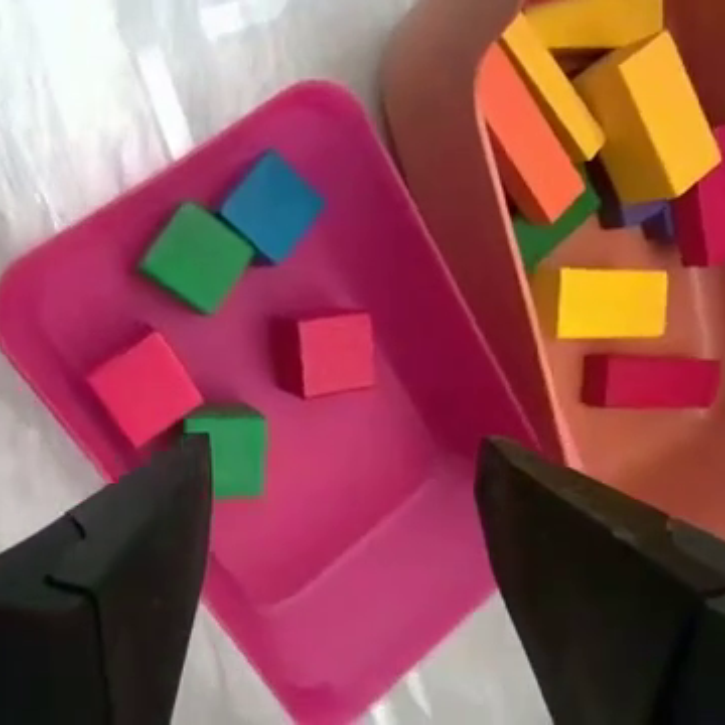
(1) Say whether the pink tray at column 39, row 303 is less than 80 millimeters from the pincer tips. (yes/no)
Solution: No.
